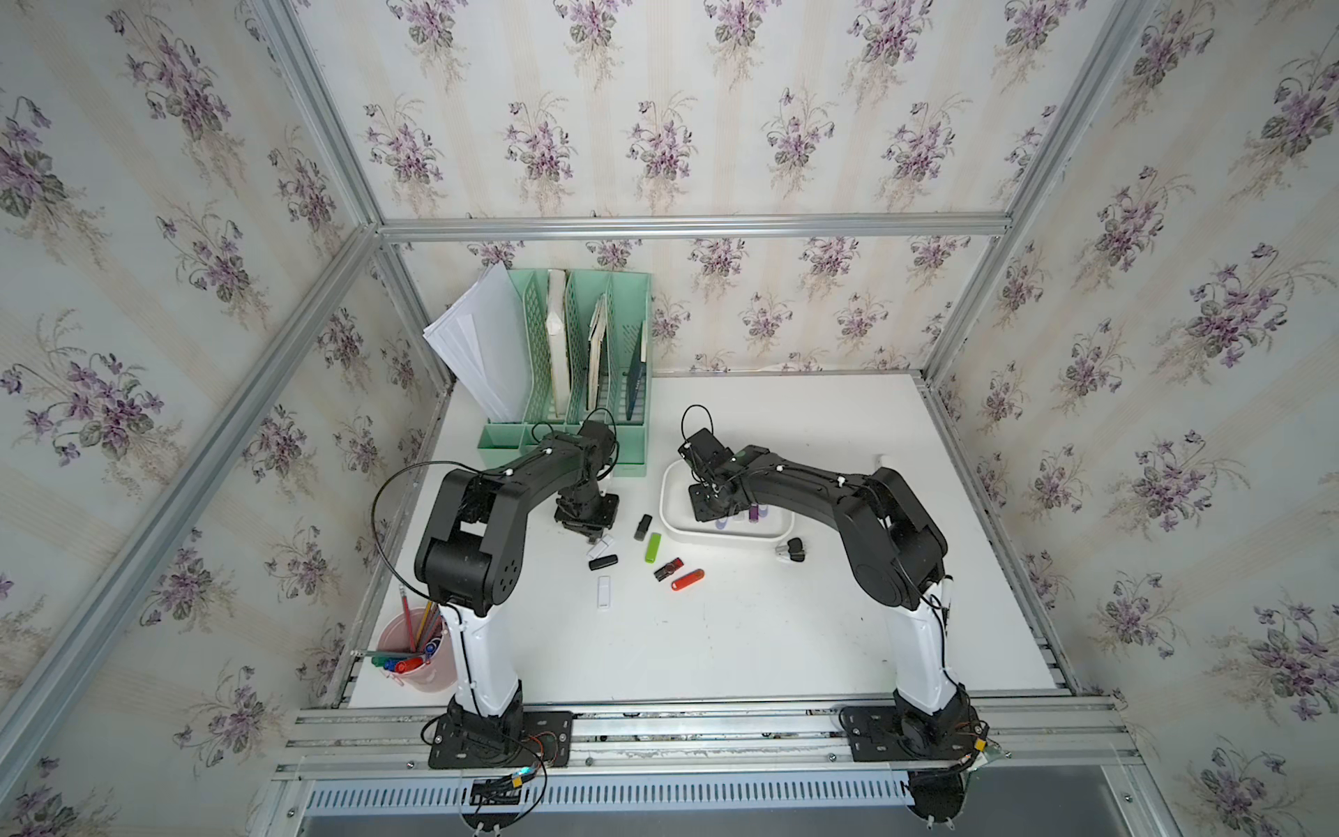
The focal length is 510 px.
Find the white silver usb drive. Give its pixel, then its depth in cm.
(573, 573), 91.3 cm
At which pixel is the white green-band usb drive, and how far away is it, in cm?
(649, 612), 87.1 cm
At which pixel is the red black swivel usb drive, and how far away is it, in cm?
(660, 574), 90.7 cm
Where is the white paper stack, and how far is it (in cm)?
(485, 337), 96.6 cm
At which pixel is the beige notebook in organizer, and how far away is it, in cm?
(598, 326), 102.0 cm
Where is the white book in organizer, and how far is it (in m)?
(556, 308), 0.965 m
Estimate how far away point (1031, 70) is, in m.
0.802
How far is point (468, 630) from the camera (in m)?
0.554
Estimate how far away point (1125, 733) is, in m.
0.765
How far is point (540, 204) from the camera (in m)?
0.958
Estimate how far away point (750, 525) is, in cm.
97.2
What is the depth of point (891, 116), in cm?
85.9
